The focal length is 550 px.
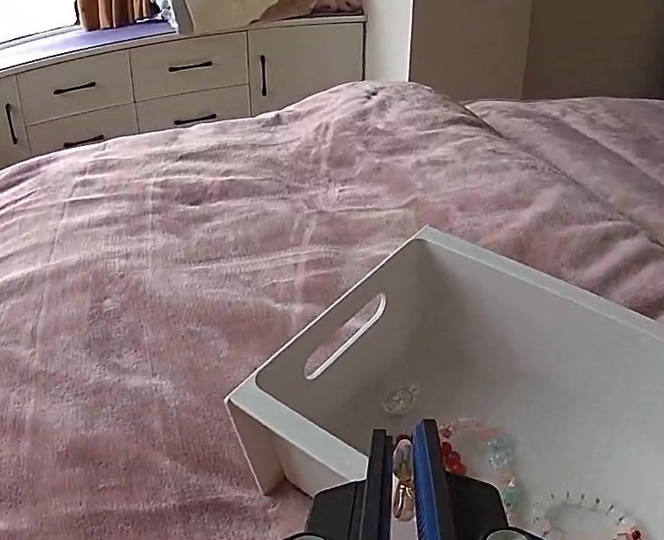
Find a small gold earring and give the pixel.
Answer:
[403,496]

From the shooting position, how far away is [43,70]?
4.473 ft

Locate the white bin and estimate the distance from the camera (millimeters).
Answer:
(571, 350), 318 millimeters

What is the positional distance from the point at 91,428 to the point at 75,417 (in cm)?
1.9

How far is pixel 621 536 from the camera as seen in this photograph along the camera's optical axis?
10.52 inches

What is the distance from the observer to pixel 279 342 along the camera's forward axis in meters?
0.413

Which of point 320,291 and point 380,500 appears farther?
point 320,291

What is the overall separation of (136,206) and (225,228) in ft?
0.393

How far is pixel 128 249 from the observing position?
51.5cm

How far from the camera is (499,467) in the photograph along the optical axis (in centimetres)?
32.2

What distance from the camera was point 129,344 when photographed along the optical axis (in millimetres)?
416

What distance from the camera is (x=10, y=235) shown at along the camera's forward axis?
1.779 ft

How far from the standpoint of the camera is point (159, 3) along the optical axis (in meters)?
1.495

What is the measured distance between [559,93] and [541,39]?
0.216 metres

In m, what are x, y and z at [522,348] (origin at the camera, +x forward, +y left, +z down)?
(0.346, -0.127, 0.052)

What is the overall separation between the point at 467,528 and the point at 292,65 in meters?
1.669

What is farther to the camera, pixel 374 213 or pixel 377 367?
pixel 374 213

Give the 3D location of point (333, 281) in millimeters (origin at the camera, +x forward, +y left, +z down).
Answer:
(472, -2, 10)

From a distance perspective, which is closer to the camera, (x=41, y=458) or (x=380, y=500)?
(x=380, y=500)

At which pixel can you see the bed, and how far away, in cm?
[120, 297], 45.8 cm
